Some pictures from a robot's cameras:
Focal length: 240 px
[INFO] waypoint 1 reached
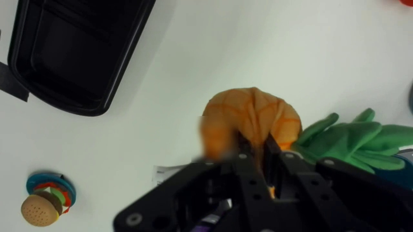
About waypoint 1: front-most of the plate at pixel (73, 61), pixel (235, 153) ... Pixel (235, 153).
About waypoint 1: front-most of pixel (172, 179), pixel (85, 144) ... Pixel (172, 179).
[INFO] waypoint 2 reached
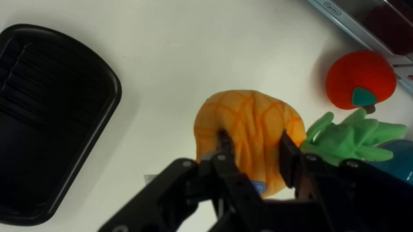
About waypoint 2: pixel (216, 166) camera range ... 11.7 cm.
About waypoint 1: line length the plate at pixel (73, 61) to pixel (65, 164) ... 21.8 cm.
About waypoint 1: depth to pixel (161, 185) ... 10.4 cm.
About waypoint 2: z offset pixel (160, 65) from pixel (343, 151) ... 17.3 cm.
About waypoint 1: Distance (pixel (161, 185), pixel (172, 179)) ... 0.6 cm.
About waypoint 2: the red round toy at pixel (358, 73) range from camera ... 29.7 cm.
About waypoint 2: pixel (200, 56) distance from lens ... 33.6 cm.
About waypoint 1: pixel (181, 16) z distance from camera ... 33.2 cm.
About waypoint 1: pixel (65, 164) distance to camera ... 46.3 cm.
